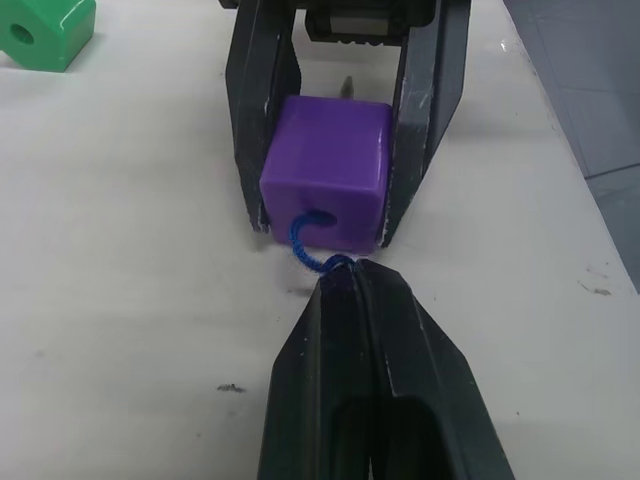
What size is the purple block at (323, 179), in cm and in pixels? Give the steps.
Actual size: about 3.8 cm
Endpoints: (315, 245), (333, 99)
Apparent size = sqrt((333 - 315)^2 + (245 - 99)^2) = 147 px
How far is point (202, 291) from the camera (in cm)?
10.5
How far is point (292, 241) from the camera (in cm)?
10.3
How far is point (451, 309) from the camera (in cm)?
10.4
